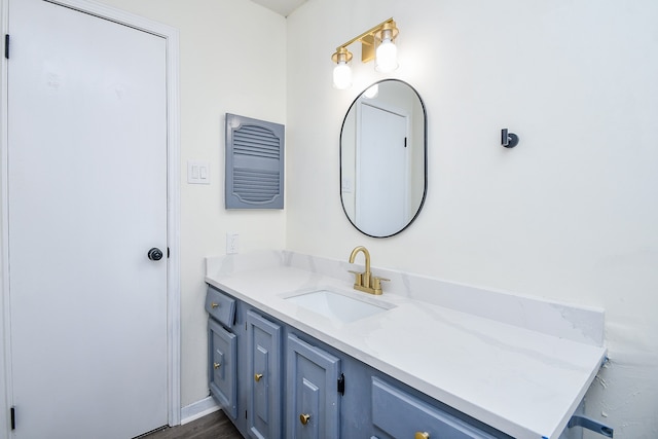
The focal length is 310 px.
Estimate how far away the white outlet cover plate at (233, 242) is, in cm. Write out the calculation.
Edges: (231, 232), (231, 254)
Physical size ≈ 12.9 cm
Apparent size = 254 − 232 = 22 px
Depth = focal length × physical size ÷ apparent size = 310 × 12.9 ÷ 22 = 181.8 cm
